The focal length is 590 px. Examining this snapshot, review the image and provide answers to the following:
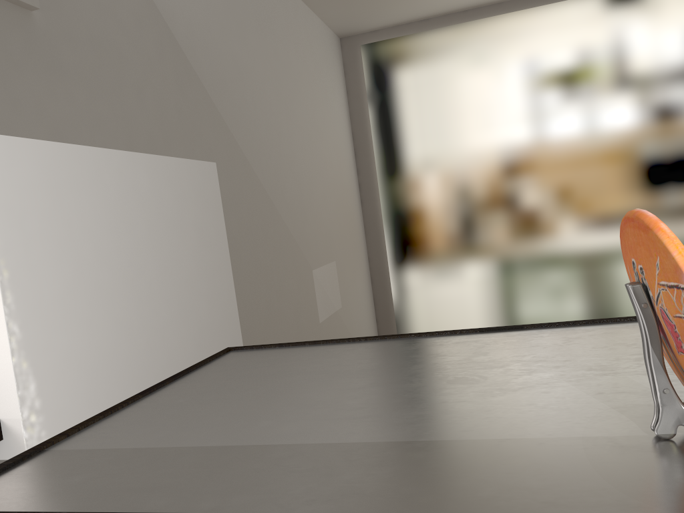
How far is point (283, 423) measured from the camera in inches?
26.1

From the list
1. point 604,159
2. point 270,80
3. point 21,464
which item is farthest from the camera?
point 604,159

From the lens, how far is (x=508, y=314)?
14.1ft

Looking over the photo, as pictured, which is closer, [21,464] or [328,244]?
[21,464]

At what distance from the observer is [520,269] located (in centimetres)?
426

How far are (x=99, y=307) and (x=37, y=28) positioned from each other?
0.72 m

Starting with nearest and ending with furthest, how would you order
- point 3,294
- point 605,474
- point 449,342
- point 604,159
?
point 605,474 → point 449,342 → point 3,294 → point 604,159

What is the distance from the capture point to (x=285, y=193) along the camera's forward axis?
119 inches

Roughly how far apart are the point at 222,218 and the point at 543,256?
269cm

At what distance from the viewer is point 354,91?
450 cm

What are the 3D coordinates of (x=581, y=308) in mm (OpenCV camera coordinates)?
(1687, 369, 4173)

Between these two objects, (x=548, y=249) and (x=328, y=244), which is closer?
(x=328, y=244)

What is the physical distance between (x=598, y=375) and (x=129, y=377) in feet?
4.40

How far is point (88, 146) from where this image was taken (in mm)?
1608

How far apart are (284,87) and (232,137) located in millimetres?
815

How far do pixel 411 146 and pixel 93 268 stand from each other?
3.17 metres

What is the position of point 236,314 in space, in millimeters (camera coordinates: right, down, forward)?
(-416, 231, 2341)

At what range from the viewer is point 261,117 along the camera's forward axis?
282 cm

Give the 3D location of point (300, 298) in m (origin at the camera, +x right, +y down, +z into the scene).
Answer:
(-0.21, 0.21, 3.05)

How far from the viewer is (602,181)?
4.07 meters

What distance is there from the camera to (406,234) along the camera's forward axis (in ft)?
14.6

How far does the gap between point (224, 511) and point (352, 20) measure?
13.5 ft

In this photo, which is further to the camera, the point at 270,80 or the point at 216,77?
the point at 270,80
